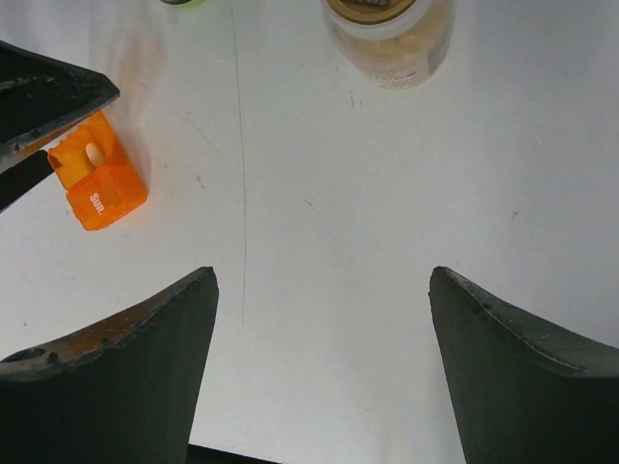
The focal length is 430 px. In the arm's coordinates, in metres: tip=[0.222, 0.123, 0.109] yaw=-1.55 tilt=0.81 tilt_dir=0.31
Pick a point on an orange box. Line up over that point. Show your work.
Orange box: at (88, 159)
Spot straight below the gripper: (374, 238)
Error right in the picture ≈ -0.174 m
Error up in the picture ≈ 0.045 m
Picture right, in the arm's axes = (cos(yaw), sin(yaw)) = (cos(-1.55), sin(-1.55)) = (0.021, -1.000)
Picture up, in the arm's axes = (-sin(yaw), cos(yaw)) = (1.000, 0.021)
Move = error right · picture right + error up · picture up = -0.174 · (0.021, -1.000) + 0.045 · (1.000, 0.021) = (0.041, 0.175) m
Goal = tip + move = (0.222, 0.123) + (0.041, 0.175) = (0.263, 0.298) m
Distance to move = √(0.041² + 0.175²) = 0.180 m
Lined up to begin with (within 0.02 m)? 0.180 ≥ 0.02, so no
